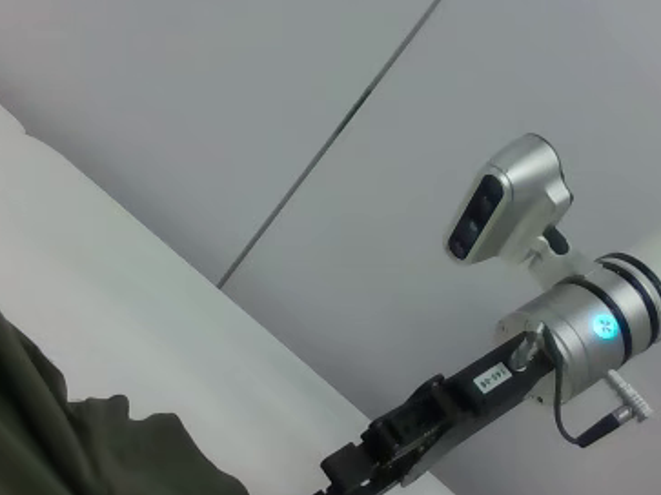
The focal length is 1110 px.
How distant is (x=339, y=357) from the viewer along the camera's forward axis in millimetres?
884

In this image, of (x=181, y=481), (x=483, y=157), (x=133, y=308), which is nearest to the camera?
(x=181, y=481)

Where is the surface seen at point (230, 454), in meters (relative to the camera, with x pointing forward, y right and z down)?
(0.606, -0.055, 0.113)

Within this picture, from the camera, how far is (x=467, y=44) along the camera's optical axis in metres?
0.85

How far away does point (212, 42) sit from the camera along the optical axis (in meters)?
0.90

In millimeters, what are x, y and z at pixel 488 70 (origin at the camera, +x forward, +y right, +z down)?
(850, 120, -135)

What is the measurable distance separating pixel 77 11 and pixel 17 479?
22.91 inches

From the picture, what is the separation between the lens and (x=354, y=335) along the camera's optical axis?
881mm

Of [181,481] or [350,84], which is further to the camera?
[350,84]

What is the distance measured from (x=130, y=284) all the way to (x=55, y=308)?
125mm

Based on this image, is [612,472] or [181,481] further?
[612,472]

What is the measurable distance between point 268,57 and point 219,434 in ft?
1.22

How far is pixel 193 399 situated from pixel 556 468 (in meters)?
0.34

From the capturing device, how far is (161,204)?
0.91 metres

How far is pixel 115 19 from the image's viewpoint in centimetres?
91.2

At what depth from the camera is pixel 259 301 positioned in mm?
896

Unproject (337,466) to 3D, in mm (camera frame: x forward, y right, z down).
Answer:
(577, 4, 113)

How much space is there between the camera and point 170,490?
492mm

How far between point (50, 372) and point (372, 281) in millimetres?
416

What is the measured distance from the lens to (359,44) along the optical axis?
2.854ft

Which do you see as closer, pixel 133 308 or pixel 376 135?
pixel 133 308

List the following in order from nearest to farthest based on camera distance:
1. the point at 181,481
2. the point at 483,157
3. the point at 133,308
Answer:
the point at 181,481, the point at 133,308, the point at 483,157

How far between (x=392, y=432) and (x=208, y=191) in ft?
1.23
